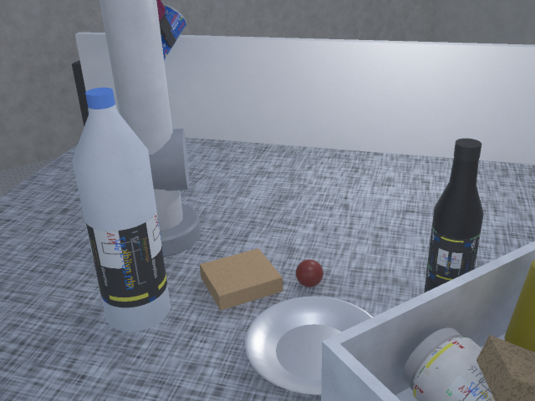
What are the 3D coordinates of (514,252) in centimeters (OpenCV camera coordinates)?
(28.9, 6.1, 66.2)

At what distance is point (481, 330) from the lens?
2.215ft

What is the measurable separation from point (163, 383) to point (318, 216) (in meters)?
0.434

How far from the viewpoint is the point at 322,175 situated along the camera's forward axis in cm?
113.5

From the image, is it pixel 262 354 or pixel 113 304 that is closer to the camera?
pixel 262 354

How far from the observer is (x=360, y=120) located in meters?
1.205

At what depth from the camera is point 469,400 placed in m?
0.513

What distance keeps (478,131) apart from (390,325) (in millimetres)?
704

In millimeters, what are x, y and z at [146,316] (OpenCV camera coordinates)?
(-157, 151, 736)

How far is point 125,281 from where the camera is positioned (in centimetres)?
70.3

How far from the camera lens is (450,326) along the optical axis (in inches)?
24.93

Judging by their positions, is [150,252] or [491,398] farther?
[150,252]

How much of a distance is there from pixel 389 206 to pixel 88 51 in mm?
784

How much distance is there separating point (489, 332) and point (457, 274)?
81 millimetres

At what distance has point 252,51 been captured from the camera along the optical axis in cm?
119.9

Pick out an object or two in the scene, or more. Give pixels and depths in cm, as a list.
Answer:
- box (241, 278): 79.4 cm
- jar (446, 369): 53.5 cm

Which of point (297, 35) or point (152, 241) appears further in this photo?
point (297, 35)

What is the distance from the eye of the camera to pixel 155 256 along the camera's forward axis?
717mm
